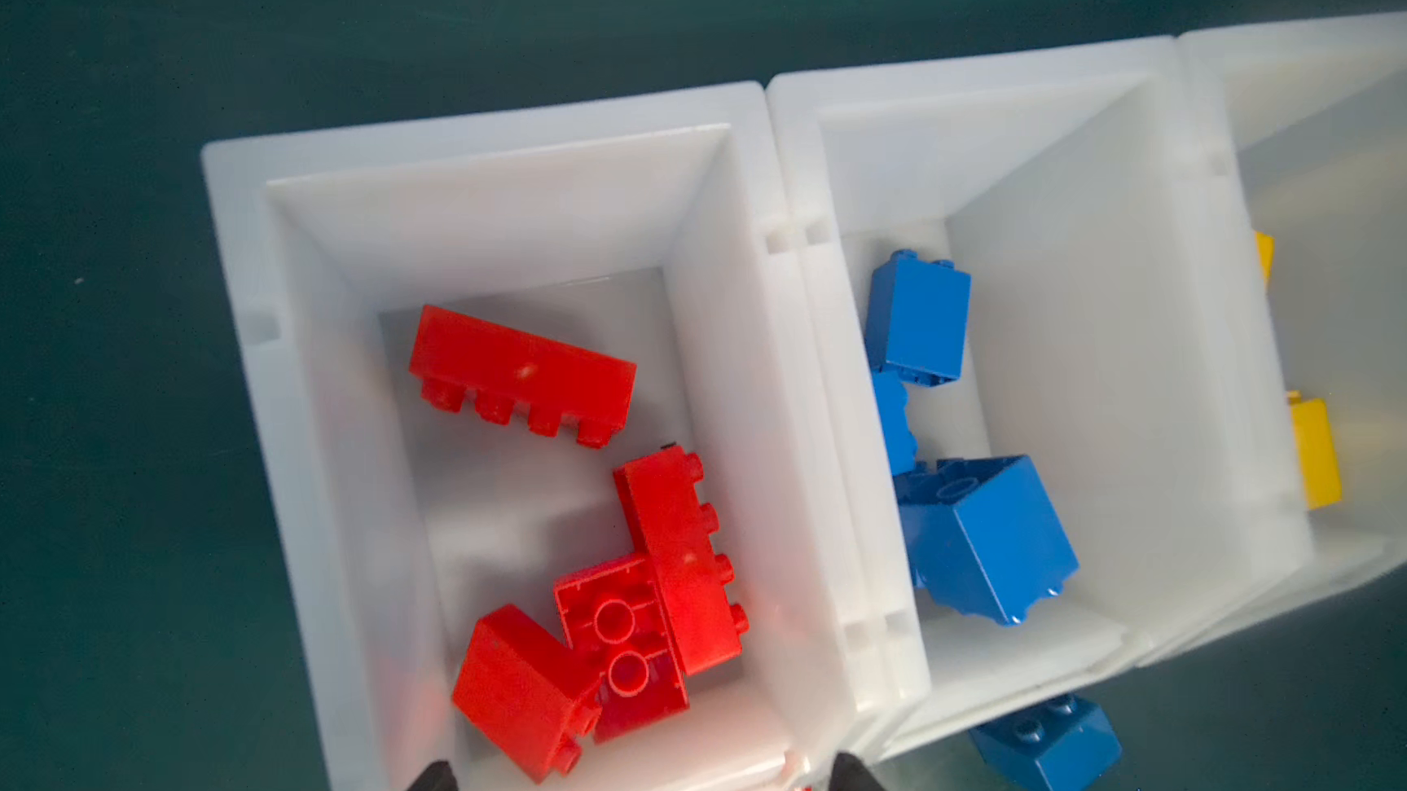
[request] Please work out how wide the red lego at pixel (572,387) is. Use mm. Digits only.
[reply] 29
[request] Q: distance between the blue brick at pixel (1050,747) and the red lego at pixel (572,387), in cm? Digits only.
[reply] 20.2
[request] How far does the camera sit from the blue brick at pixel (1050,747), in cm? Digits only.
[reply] 19.1
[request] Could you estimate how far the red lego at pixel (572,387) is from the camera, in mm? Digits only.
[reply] 169
